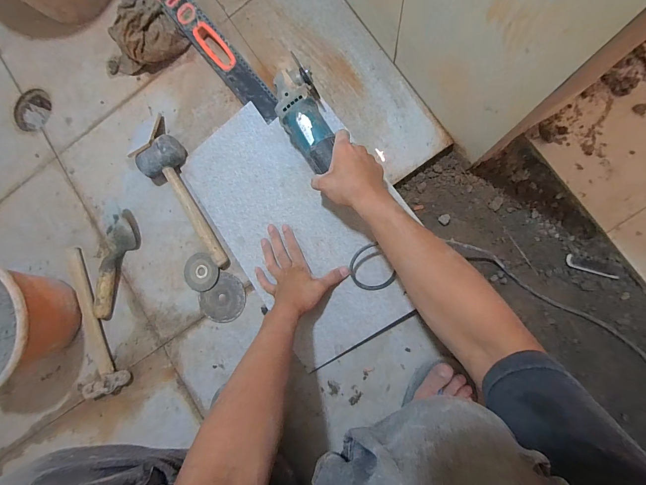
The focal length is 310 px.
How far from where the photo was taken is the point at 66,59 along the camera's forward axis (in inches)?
28.35

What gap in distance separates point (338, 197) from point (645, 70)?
598mm

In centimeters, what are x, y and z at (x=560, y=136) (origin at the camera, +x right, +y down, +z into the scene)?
(42.7, -18.9, 55.3)

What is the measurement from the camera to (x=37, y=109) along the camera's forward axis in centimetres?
76.8

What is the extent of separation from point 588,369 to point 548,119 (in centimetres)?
45.5

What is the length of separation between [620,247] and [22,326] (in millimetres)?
1039

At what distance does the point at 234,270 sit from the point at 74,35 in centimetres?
67.6

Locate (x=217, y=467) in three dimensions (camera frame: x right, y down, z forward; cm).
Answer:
(-9.7, 20.6, 28.2)

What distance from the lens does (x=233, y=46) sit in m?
0.65

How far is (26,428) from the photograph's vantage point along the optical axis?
0.70 m

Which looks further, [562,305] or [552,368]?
[562,305]

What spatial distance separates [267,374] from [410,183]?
1.429ft

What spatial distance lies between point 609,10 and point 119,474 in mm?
550

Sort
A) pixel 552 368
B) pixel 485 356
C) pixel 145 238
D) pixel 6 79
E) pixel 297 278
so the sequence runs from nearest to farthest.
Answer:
pixel 552 368
pixel 485 356
pixel 297 278
pixel 145 238
pixel 6 79

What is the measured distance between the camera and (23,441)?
0.69m

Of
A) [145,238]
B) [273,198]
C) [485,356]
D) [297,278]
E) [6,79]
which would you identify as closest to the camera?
[485,356]

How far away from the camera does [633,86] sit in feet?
1.75

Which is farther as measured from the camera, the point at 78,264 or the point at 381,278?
the point at 78,264

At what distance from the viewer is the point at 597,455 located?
0.704 feet

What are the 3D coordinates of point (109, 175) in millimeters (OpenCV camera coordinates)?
(-475, -150, 687)

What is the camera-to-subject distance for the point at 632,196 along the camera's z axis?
52.8 cm

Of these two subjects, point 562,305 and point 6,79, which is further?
point 6,79

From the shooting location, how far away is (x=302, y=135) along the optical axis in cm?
50.5
